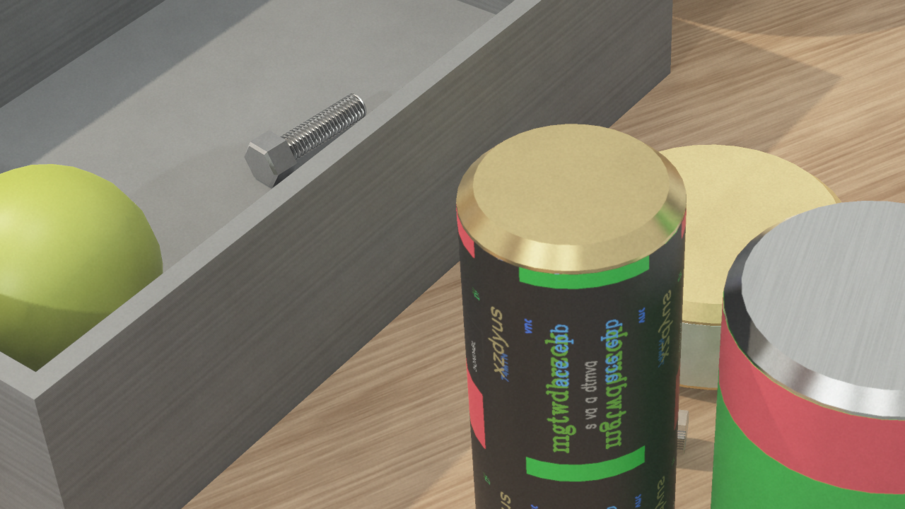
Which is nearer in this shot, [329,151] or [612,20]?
[329,151]

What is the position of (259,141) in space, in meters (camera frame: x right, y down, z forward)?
(-0.067, -0.039, 0.635)

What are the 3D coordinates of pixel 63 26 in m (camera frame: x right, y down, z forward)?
(-0.147, -0.086, 0.697)

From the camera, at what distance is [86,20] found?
705mm

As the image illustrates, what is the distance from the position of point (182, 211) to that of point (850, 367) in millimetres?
292

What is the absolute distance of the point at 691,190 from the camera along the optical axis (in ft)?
1.890

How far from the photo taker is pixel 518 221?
41.3 centimetres

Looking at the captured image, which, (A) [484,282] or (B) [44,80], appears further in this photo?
(B) [44,80]

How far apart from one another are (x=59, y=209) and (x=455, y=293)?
5.34 inches

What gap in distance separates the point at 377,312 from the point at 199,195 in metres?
0.096

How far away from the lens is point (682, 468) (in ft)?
1.753

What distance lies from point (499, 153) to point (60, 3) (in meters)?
0.311

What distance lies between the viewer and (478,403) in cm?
45.2

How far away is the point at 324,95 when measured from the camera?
2.235 feet

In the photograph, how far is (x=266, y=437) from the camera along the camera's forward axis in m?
0.553

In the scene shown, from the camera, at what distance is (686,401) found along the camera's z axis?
0.555 m

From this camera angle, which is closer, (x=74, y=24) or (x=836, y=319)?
(x=836, y=319)
